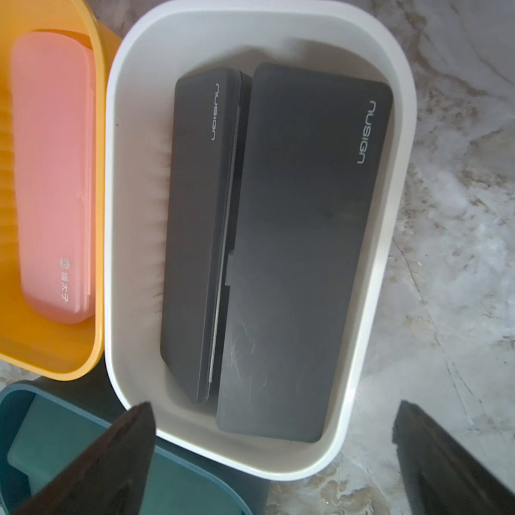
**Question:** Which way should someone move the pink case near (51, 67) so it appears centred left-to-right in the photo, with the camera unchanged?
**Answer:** right

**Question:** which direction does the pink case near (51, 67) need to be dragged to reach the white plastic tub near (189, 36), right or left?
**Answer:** right

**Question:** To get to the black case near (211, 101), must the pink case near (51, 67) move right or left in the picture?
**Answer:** right

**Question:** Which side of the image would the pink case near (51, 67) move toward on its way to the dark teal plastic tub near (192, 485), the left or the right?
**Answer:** right

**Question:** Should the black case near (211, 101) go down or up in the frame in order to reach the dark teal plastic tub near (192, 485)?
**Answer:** down

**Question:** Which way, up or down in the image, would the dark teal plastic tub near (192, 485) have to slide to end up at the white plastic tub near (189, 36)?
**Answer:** up

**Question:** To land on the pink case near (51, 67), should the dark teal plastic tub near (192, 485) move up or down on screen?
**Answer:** up

